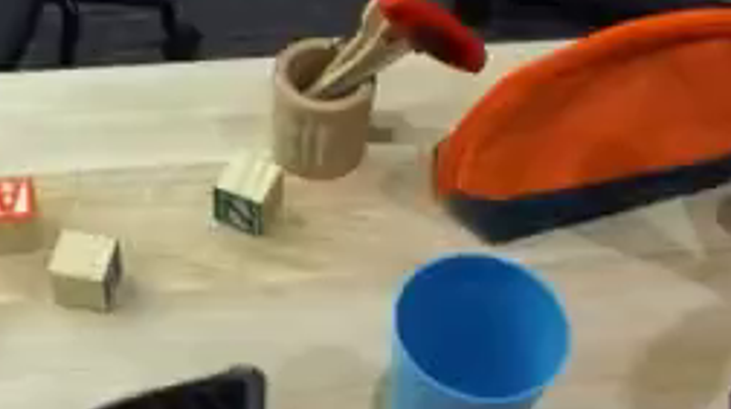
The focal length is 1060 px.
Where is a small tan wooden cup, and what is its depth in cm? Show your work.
Location: (317, 129)
Edge pixels: (272, 107), (371, 110)
Apparent size = √((371 - 272)² + (110 - 107)²) = 99 px
Real size ≈ 5.6 cm
Distance = focal length × real size / apparent size = 1060 × 5.6 / 99 = 60.0 cm
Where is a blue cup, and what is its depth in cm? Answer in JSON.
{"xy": [480, 317], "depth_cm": 49.5}
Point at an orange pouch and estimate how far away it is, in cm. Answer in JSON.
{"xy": [654, 108], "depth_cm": 58.6}
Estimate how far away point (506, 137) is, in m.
0.567
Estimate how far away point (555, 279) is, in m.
0.593
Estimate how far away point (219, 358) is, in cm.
55.5
